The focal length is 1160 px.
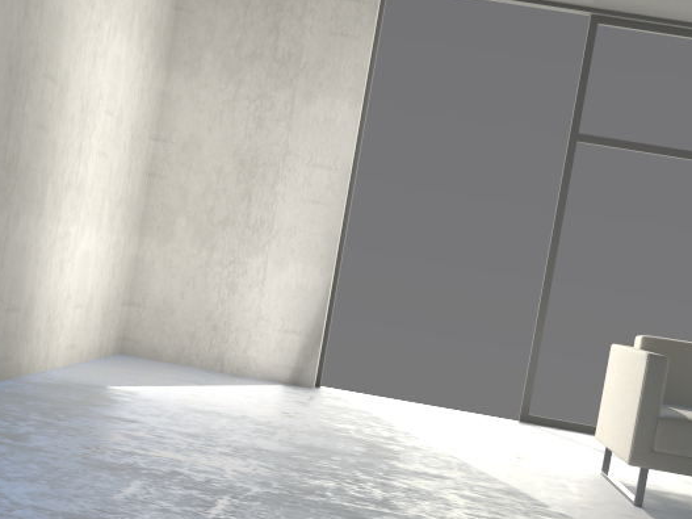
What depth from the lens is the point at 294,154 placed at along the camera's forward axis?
6966 millimetres

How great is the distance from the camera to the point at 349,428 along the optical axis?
5.33 meters

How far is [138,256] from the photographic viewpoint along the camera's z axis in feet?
23.0

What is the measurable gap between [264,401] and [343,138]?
185 cm

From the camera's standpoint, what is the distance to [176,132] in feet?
23.0

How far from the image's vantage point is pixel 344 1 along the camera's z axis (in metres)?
6.97

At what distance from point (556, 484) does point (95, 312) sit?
2800mm

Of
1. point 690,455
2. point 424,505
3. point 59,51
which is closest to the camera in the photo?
point 424,505

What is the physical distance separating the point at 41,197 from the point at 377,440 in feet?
5.97

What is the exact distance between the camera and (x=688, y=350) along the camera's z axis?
5.06 metres

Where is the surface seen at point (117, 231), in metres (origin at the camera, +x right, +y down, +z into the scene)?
(-1.28, -0.15, 6.50)

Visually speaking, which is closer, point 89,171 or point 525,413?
point 89,171

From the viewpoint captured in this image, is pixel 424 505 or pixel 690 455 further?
pixel 690 455

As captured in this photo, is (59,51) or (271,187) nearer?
(59,51)

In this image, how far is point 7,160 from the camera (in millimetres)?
4609

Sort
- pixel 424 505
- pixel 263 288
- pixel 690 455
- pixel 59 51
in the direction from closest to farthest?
pixel 424 505
pixel 690 455
pixel 59 51
pixel 263 288

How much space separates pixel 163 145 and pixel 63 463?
3830 millimetres

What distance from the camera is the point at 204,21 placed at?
7.01 meters

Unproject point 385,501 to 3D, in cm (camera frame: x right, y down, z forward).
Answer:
(13, 77, 369)

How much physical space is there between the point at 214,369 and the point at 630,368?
9.68ft

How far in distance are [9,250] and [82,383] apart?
0.83 metres

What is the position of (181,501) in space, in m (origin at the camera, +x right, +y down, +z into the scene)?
(-0.45, 0.66, 3.17)

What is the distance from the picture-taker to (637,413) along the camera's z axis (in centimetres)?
449
